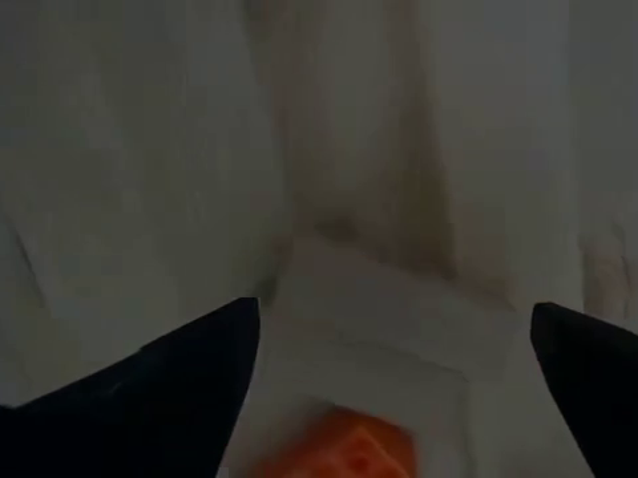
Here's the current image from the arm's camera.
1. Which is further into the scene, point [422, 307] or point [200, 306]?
point [200, 306]
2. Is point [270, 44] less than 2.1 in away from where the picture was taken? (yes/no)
No.
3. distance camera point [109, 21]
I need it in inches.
5.3
